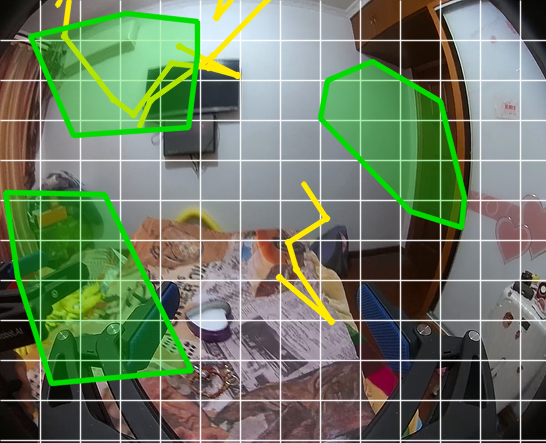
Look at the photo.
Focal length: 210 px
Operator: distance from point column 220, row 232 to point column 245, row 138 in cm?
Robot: About 79.4cm.
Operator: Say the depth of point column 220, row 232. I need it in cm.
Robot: Estimated at 107.9cm.
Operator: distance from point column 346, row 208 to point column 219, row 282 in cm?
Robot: ~150.8cm
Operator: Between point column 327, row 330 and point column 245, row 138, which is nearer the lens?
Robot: Point column 327, row 330 is closest.
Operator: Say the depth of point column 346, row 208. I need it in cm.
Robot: The depth is 176.1cm.
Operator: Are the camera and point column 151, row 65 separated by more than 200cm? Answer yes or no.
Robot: No
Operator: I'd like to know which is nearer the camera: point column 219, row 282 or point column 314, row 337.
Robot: Point column 314, row 337 is the nearer one.
